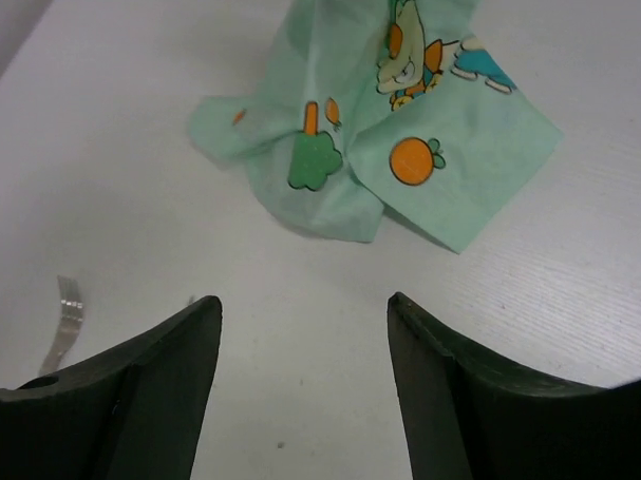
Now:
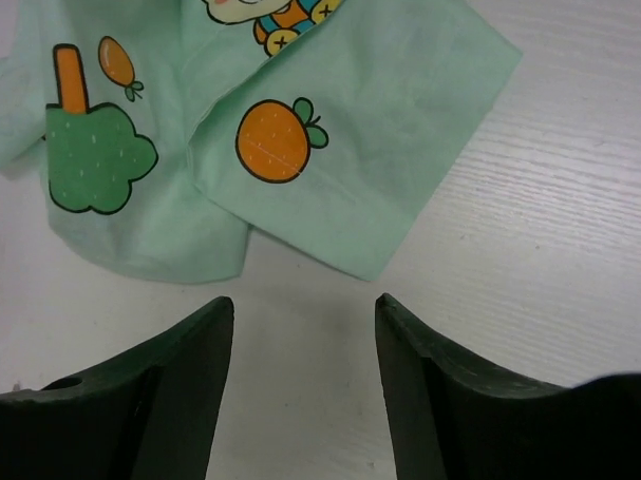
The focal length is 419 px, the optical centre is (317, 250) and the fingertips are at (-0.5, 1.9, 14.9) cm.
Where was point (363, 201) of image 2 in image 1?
[461, 204]
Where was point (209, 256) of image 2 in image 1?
[359, 225]
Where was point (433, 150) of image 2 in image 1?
[507, 180]
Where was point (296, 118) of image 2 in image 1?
[428, 149]
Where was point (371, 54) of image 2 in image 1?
[477, 121]
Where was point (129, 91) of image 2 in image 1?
[334, 126]
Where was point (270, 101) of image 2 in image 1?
[415, 138]
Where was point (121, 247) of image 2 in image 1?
[313, 211]
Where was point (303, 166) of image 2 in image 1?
[427, 177]
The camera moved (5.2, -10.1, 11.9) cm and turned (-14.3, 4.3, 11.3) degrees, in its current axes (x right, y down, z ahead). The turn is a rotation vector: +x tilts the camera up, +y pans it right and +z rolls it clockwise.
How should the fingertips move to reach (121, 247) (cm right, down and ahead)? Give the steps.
Same point in image 1: (313, 211)
Lens distortion: small
Without the rotation = (313, 211) rotated by (14.3, -4.3, -11.3) degrees = (262, 106)
Parallax in x = 262 − 121 = 141 px
Pixels from centre = 262 − 317 = -55 px
Depth = (focal length × move right − pixels from centre × move ahead) / parallax = (419 × 5.2 − (-55) × 11.9) / 141 = (2178.8 − (-654.5)) / 141 = 2833.3 / 141 = 20.1 cm
Right of the camera = (x − centre x) × depth / focal length = (121 − 317) × 20.1 / 419 = -9.4 cm
Down from the camera = (y − centre y) × depth / focal length = (247 − 250) × 20.1 / 419 = -0.1 cm
Offset = (right, down, depth) − fingertips = (-9.4, -0.1, 20.1) − (-0.5, 1.9, 14.9) = (-8.9, -2.0, 5.2) cm
Would the fingertips close on that exact spot? no
